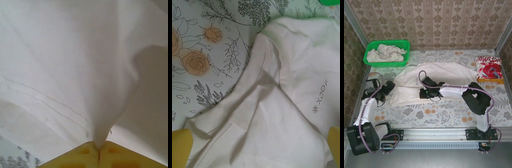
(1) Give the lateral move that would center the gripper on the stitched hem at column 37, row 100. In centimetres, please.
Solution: Left by 4.8 cm
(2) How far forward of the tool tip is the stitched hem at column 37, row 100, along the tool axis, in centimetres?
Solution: Around 6.1 cm
